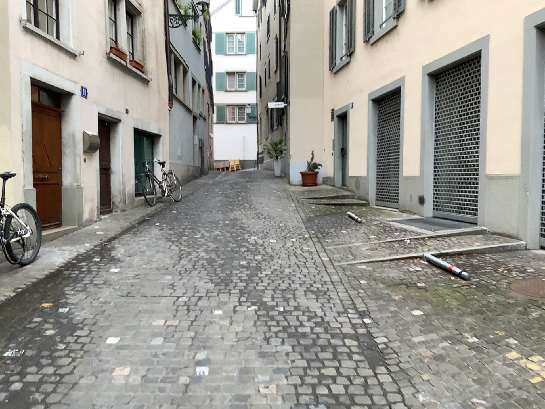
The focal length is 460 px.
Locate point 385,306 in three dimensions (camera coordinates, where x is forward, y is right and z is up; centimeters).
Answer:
(381, 98, -85)

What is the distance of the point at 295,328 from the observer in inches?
135

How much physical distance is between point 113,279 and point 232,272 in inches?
47.3

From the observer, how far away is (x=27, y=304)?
149 inches

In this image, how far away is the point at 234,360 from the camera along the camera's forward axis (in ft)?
9.57

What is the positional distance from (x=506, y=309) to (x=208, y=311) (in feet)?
7.71

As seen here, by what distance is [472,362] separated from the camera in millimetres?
2807

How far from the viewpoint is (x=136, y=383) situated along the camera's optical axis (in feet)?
8.57

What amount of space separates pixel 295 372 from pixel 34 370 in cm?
157

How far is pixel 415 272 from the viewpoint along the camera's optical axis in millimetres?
4672

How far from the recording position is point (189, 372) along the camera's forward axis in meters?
2.75

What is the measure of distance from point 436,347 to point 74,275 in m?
3.54

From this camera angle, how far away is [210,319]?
3.56 m

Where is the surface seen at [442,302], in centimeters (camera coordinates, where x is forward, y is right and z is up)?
(379, 146, -81)

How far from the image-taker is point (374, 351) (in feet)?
9.97

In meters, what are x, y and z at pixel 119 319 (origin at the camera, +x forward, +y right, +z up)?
(3.51, -1.15, -0.88)
